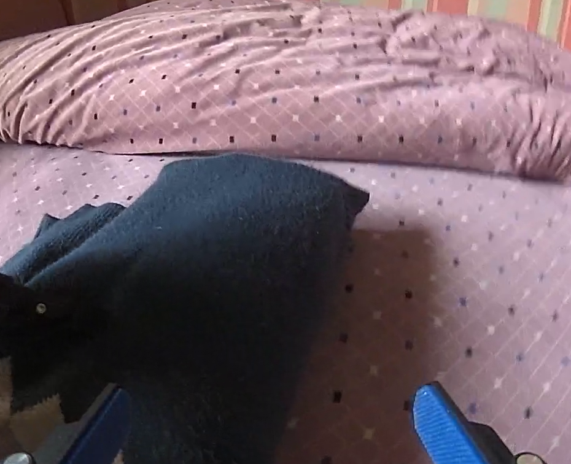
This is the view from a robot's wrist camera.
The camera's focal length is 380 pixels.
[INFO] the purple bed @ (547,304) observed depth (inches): 11.8
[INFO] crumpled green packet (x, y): No crumpled green packet visible.
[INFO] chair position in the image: Not found.
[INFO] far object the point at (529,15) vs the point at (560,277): point at (529,15)
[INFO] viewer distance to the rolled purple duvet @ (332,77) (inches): 18.2
